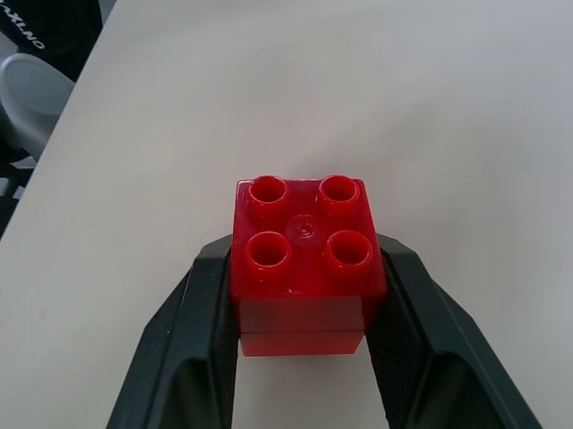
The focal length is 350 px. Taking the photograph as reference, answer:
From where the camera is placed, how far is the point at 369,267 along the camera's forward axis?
70 millimetres

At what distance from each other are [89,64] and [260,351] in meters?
0.17

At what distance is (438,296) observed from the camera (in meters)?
0.06

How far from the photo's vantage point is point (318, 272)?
0.07m

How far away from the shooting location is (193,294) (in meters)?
0.07

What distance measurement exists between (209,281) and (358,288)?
0.03m

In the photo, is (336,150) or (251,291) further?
(336,150)

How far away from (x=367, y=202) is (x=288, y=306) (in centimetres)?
3.1

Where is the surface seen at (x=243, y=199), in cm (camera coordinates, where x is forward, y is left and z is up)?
(8.2, 0.9, 0.3)

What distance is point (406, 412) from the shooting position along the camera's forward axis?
2.54 inches

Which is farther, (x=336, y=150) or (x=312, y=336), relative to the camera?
(x=336, y=150)

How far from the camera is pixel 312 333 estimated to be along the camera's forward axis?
0.08 metres

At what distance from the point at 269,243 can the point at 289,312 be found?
0.049 feet

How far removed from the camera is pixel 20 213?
5.23 inches

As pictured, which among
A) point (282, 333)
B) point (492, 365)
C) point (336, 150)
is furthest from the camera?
point (336, 150)

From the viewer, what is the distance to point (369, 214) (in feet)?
0.26

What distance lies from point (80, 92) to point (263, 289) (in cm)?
15.5

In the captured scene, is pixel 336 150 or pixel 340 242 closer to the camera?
pixel 340 242

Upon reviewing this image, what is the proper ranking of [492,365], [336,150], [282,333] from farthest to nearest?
[336,150] > [282,333] > [492,365]

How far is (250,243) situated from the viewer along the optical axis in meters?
0.07

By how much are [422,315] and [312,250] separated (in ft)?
0.08

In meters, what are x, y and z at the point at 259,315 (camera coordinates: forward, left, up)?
(0.073, 0.004, -0.021)

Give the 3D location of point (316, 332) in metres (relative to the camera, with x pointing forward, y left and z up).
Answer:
(0.080, -0.008, -0.027)
